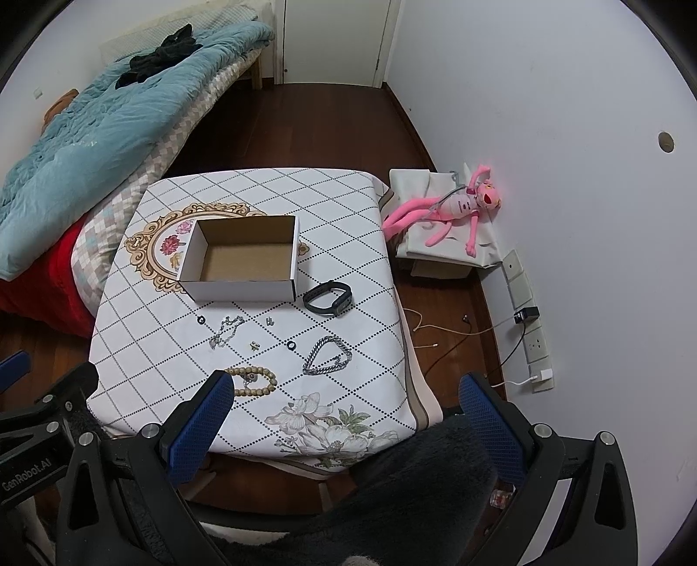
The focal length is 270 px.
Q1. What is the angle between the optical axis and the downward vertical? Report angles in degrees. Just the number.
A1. 30

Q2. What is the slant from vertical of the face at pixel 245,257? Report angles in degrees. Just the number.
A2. 88

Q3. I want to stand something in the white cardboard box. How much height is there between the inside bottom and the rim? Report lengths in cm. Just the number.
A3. 7.0

